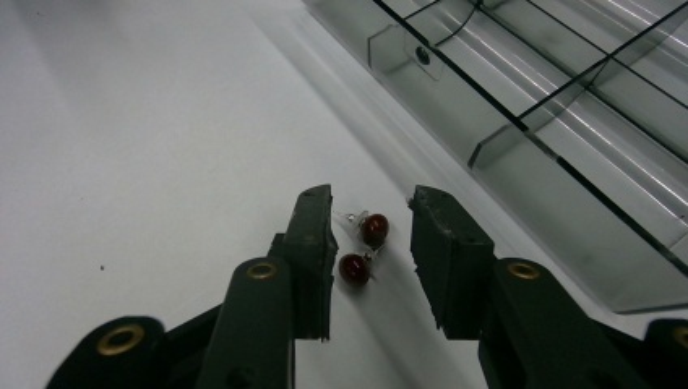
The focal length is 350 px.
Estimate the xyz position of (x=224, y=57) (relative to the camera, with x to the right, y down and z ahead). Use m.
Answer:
(-0.057, -0.066, 0.170)

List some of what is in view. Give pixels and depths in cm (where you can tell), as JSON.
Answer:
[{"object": "white bench", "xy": [146, 146], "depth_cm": 15.2}, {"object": "clear compartment box", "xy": [568, 162]}]

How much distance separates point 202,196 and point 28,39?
0.15 metres

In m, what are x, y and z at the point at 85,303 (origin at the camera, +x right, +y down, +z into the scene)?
(-0.092, 0.039, 0.125)

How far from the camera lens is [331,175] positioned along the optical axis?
0.14 metres

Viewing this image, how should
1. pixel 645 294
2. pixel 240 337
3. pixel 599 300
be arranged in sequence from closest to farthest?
1. pixel 240 337
2. pixel 645 294
3. pixel 599 300

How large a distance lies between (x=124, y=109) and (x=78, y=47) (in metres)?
0.06

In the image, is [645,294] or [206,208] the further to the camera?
[206,208]

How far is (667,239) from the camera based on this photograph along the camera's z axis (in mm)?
118

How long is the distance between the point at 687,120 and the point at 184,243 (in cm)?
19.7

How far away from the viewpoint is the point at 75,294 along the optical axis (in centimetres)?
12.7

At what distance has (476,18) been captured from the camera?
0.526 ft

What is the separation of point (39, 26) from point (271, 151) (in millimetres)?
160

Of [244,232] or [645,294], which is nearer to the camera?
[645,294]

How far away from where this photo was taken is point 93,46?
0.594 feet

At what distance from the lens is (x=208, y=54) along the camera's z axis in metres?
0.17

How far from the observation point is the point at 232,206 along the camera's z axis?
137 mm

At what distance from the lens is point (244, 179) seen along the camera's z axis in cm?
14.1
